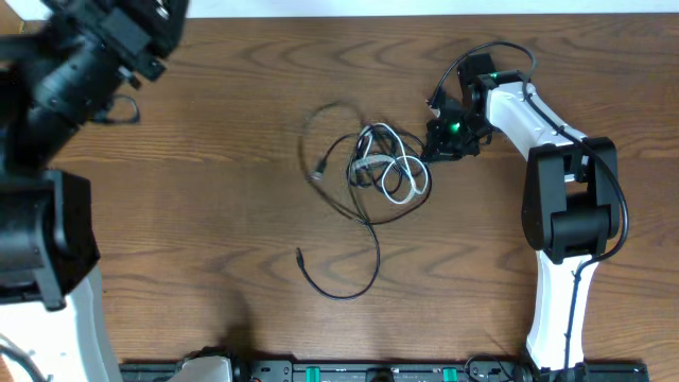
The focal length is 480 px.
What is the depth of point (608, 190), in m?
0.55
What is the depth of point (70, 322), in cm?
31.5
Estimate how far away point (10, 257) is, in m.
0.29
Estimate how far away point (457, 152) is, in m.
0.88
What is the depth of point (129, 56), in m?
0.31
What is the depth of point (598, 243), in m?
0.56
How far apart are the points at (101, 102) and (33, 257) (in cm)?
11.3
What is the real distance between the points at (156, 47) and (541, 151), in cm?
41.9
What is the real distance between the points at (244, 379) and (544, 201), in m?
0.50
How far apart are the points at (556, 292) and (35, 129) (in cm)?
57.4
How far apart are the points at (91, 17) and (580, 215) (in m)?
0.52
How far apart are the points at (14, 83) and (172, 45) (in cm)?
10.1
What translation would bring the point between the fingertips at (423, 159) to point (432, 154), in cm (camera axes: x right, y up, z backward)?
-0.1, 0.3, 9.6
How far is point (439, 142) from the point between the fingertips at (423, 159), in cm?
10.8
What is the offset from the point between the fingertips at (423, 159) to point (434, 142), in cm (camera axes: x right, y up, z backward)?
0.0, 2.3, 10.8
